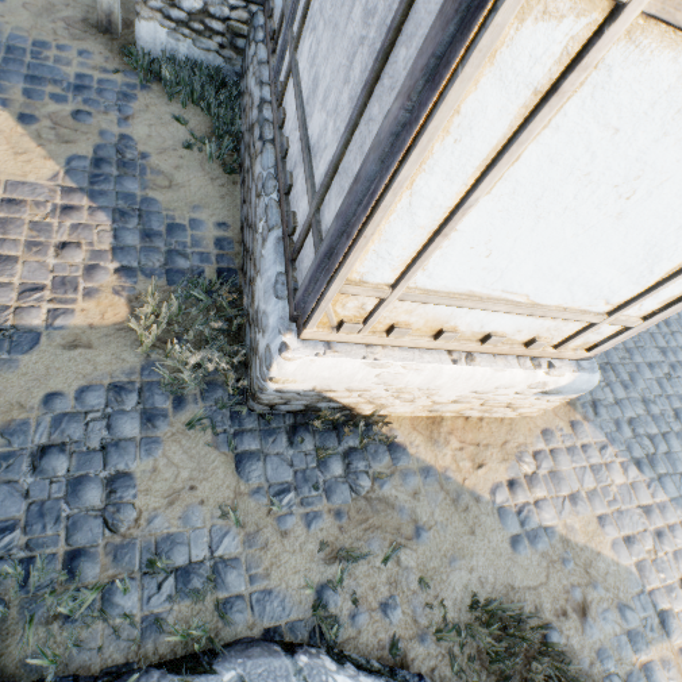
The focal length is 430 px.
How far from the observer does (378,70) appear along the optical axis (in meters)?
2.23

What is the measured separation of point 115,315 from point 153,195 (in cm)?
162

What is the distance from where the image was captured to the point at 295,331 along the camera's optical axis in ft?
10.8

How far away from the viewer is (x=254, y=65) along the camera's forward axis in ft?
16.4

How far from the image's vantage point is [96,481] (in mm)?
3173

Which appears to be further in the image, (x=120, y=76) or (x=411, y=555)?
(x=120, y=76)

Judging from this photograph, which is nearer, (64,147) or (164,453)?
(164,453)

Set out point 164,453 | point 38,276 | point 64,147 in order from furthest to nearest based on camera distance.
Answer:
point 64,147, point 38,276, point 164,453

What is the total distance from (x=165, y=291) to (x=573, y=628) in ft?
16.2

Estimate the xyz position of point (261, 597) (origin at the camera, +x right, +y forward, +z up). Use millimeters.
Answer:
(-611, 3240, -1936)

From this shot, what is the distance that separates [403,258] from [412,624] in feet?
9.70

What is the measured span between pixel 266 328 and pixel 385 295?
101 centimetres

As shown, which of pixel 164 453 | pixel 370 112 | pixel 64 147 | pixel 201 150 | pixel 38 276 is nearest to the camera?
pixel 370 112

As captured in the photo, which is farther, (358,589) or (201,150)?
(201,150)

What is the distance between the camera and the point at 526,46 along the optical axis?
5.40 ft

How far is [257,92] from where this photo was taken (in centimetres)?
473

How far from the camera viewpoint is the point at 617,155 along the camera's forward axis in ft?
7.18

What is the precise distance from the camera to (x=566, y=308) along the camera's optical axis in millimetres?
3515

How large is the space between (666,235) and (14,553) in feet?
15.5

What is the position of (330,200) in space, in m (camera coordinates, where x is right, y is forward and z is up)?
(-0.08, 2.82, 0.92)

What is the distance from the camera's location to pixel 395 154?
2.05 metres

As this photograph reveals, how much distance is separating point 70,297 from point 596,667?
575cm

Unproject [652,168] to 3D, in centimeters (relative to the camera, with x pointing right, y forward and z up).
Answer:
(157, 230, 88)
